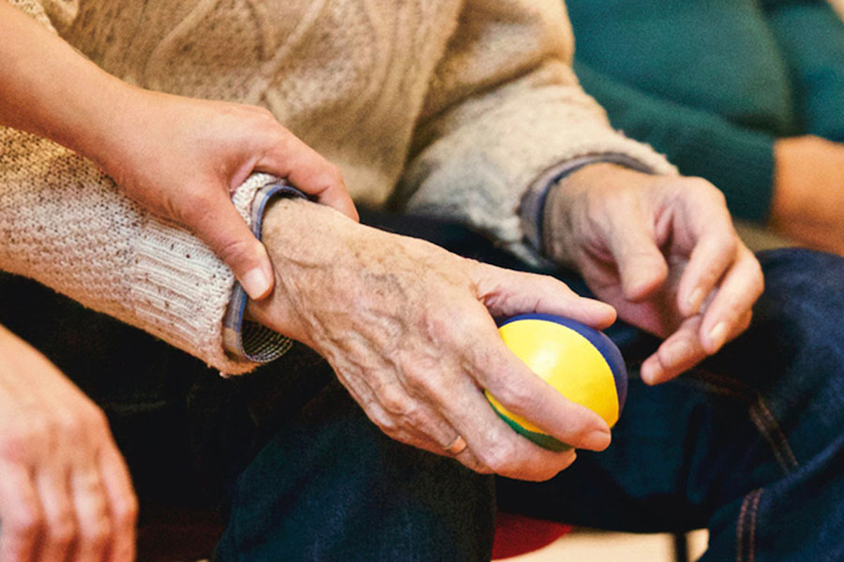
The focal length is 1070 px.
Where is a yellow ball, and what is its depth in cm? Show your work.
Location: (565, 368)
Edge pixels: (502, 323), (620, 409)
Size in the image = √((620 - 502)² + (409 - 323)²) = 146 px
True size ≈ 6.0 cm
Distance from the camera = focal length · true size / size in the image = 1070 · 6.0 / 146 = 44.0 cm
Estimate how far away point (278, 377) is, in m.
0.52
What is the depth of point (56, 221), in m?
0.48
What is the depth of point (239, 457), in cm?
52.8
